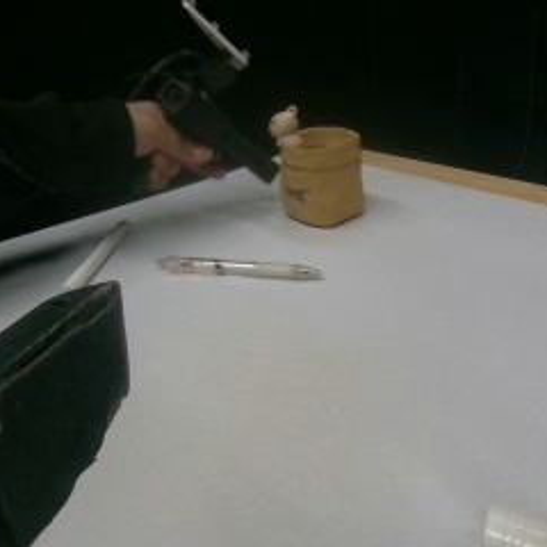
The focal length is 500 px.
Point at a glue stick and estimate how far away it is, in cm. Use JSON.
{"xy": [509, 523], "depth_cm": 16.9}
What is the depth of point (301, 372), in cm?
29.0
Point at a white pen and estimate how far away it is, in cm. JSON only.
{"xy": [176, 265], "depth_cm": 42.0}
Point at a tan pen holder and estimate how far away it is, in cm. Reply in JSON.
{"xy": [322, 185], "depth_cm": 44.9}
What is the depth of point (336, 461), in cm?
23.0
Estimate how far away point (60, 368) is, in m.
0.069
